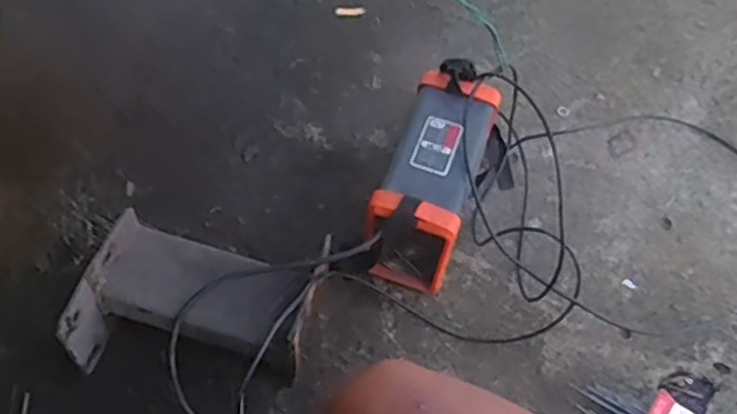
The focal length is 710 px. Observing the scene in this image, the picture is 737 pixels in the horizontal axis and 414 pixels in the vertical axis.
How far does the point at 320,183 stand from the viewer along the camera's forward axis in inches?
38.71

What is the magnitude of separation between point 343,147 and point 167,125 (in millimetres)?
261

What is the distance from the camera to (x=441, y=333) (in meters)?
0.88

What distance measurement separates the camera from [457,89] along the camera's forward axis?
0.88m

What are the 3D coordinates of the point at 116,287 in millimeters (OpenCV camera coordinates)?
(-282, 90, 801)

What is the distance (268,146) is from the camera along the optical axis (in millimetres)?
1031

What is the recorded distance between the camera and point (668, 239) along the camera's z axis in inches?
37.83

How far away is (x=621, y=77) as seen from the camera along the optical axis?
3.652 ft

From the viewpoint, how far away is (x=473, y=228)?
0.94 m

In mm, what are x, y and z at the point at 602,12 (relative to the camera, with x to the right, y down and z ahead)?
(388, -322, 1185)

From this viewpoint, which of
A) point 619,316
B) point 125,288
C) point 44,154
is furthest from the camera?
point 44,154

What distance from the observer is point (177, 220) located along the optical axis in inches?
38.13

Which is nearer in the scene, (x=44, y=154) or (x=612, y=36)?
(x=44, y=154)

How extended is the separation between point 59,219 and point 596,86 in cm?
80.5

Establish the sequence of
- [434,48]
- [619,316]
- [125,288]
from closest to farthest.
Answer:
1. [125,288]
2. [619,316]
3. [434,48]

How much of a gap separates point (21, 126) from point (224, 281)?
472 millimetres

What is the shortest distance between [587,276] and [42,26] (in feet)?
3.02

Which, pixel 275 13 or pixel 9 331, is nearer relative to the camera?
pixel 9 331

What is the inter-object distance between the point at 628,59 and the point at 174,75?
70.7 centimetres

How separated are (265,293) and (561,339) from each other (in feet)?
1.21

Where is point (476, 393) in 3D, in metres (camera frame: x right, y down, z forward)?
(0.089, 0.154, 0.589)

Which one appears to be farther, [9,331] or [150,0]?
[150,0]

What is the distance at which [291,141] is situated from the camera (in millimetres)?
1036
